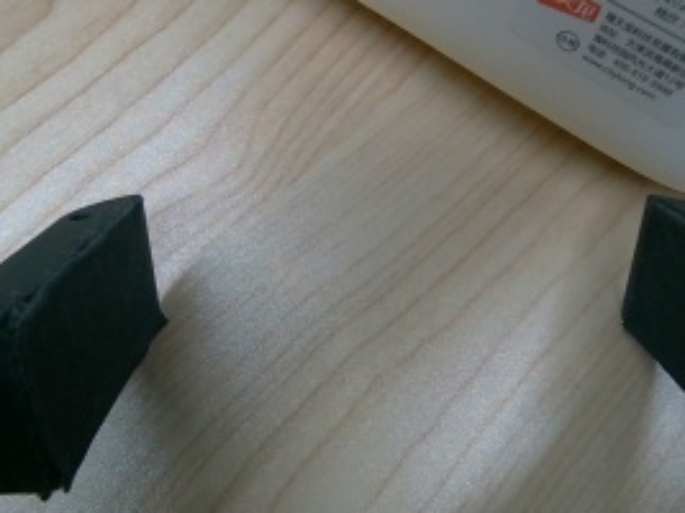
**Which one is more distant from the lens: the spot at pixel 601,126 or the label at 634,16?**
The spot at pixel 601,126

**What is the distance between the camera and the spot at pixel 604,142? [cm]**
Approx. 9.8 cm

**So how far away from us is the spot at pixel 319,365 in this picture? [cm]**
Approx. 9.6 cm

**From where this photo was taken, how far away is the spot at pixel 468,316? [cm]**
Approx. 9.9 cm

